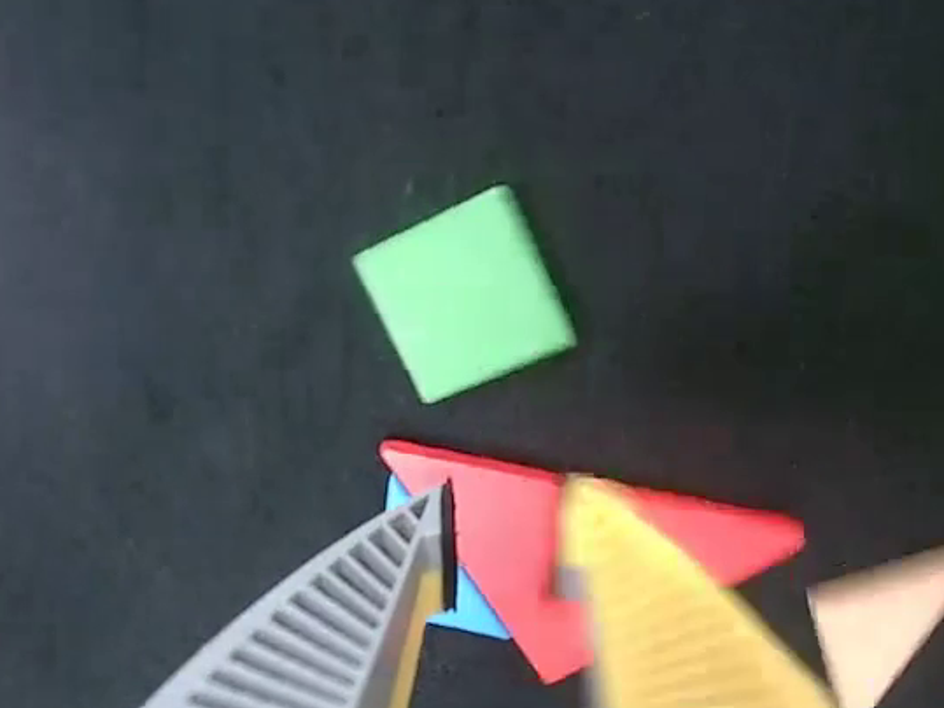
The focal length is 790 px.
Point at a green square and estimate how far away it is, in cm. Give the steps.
Position in the image: (461, 293)
Endpoints: (388, 333), (543, 261)
Apparent span = sqrt((543 - 388)^2 + (333 - 261)^2) = 171 px
True span: about 3.7 cm
Depth = focal length * true span / apparent span = 790 * 3.7 / 171 = 17.1 cm
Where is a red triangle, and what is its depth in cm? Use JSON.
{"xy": [720, 535], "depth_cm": 17.7}
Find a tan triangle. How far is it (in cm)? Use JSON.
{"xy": [887, 610], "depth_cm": 18.3}
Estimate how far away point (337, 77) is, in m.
0.167
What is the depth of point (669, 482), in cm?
18.1
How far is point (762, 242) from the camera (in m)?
0.167
